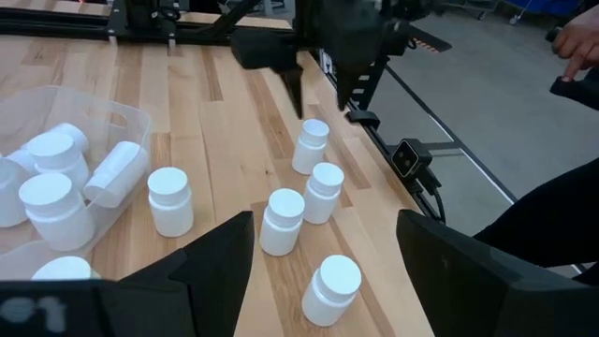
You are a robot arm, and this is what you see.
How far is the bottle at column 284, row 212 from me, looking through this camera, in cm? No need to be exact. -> Roughly 29 centimetres.
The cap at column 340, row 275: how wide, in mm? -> Something like 38 millimetres.
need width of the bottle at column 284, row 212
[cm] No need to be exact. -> About 4 centimetres, judging by the image.
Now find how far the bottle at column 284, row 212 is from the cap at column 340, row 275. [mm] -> Somewhere around 77 millimetres.
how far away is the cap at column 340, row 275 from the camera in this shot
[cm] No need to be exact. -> Depth: 25 centimetres.
